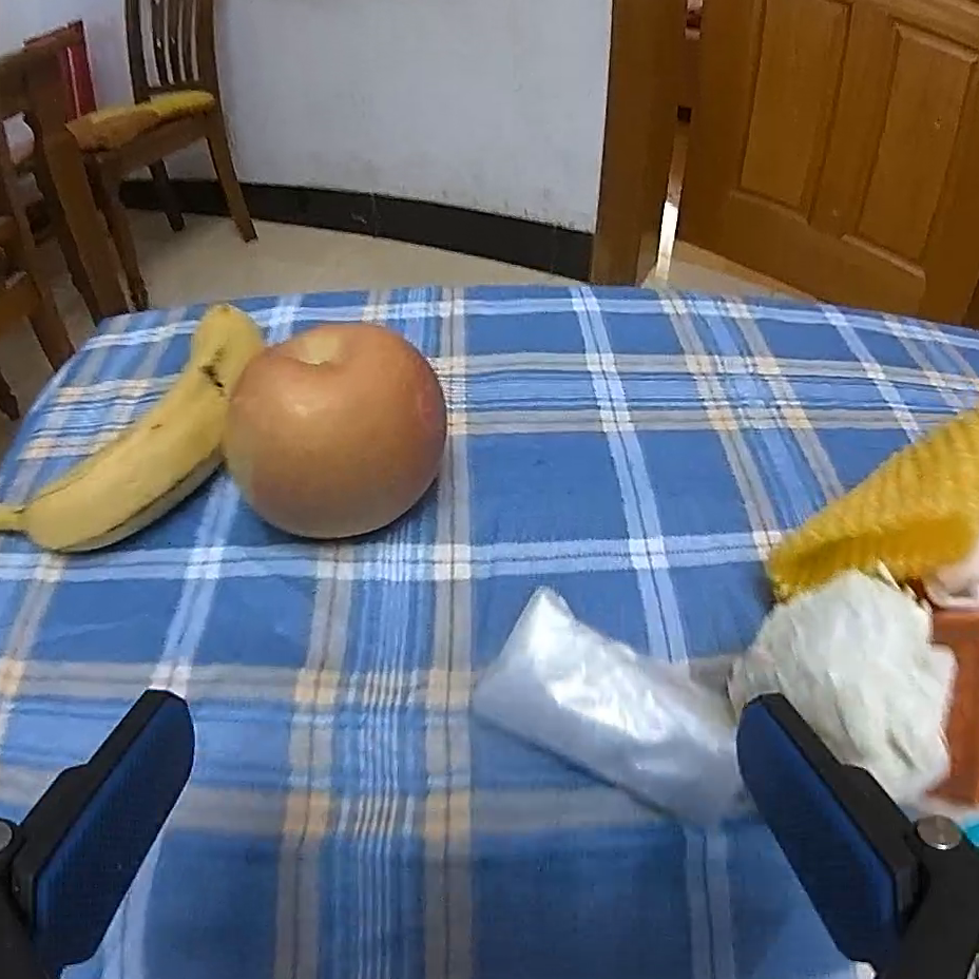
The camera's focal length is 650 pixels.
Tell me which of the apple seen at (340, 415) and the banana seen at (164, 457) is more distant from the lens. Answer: The banana
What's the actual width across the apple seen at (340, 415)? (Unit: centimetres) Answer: 6.7 cm
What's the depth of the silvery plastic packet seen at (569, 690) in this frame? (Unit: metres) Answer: 0.152 m
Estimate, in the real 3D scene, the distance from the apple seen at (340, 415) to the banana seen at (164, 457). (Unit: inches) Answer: 3.0 in
